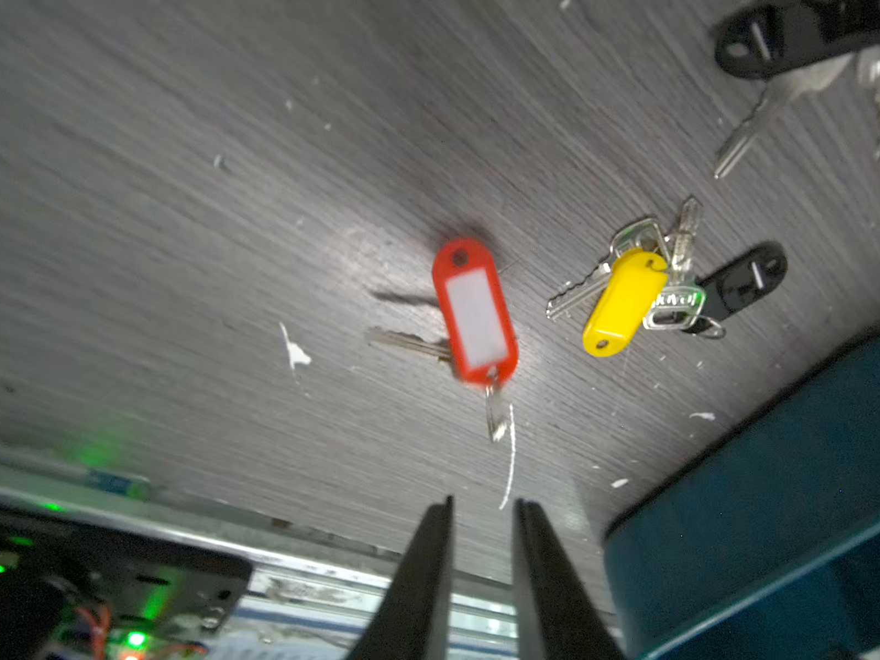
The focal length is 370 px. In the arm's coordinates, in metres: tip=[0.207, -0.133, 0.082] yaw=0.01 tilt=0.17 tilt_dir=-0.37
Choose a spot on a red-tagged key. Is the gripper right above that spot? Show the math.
Red-tagged key: pixel (484, 347)
Where the gripper would land: (448, 356)
Error right in the image ≈ 0.010 m
Error up in the image ≈ 0.022 m
Image right, in the arm's axes = (cos(yaw), sin(yaw)) = (cos(0.01), sin(0.01)) = (1.000, 0.010)
Image up, in the arm's axes = (-sin(yaw), cos(yaw)) = (-0.010, 1.000)
Move = error right × image right + error up × image up = 0.010 × (1.000, 0.010) + 0.022 × (-0.010, 1.000) = (0.010, 0.022) m
Goal = tip + move = (0.207, -0.133) + (0.010, 0.022) = (0.217, -0.111) m
Distance to move = √(0.010² + 0.022²) = 0.024 m
Lined up (within 0.02 m)? 0.024 ≥ 0.02, so no
